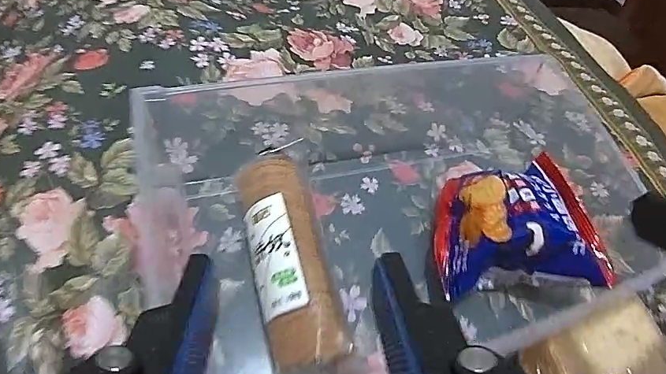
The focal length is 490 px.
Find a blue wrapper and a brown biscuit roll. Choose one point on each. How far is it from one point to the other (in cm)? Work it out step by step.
Blue wrapper: at (526, 220), depth ≈ 22.0 cm
Brown biscuit roll: at (299, 301), depth ≈ 19.9 cm
Gap across the image ≈ 11.7 cm
Depth gap = 22.0 − 19.9 = 2.1 cm
Total distance = √(gap across the image² + depth gap²) = √(11.7² + 2.1²) = 11.9 cm
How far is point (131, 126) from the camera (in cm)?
30.1
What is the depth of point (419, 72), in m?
0.258
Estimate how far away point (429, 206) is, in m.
0.283
